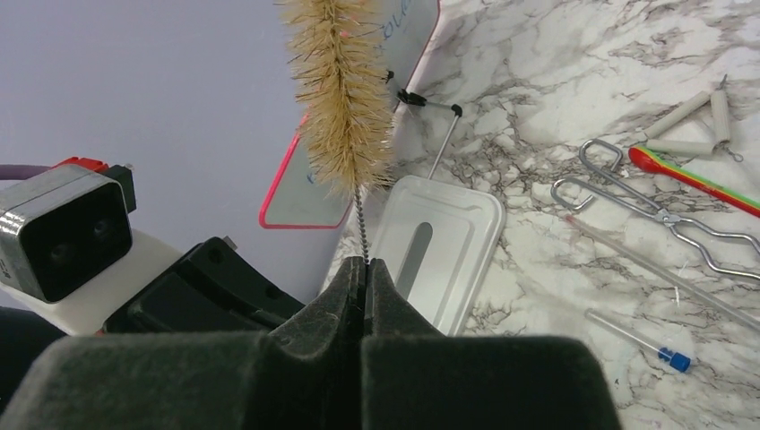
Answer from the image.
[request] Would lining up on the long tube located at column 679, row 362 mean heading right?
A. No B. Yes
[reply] B
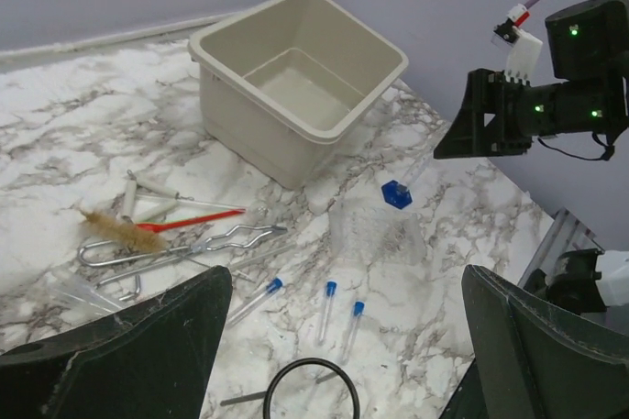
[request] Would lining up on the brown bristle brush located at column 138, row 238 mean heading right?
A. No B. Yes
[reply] A
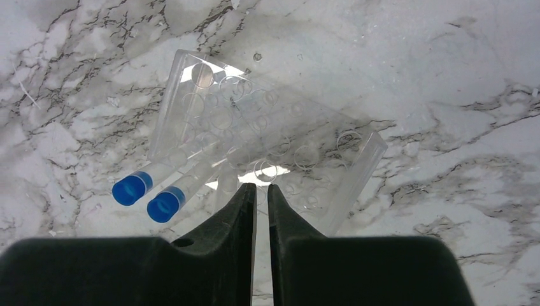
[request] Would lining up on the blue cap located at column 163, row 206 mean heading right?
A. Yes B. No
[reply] B
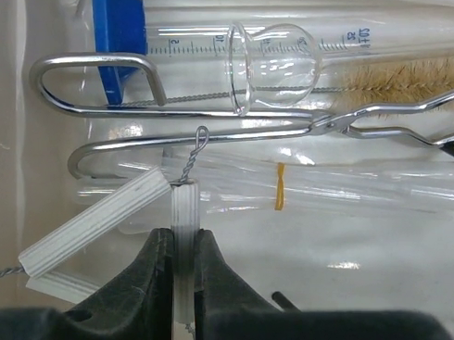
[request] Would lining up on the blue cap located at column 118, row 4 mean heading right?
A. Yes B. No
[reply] B
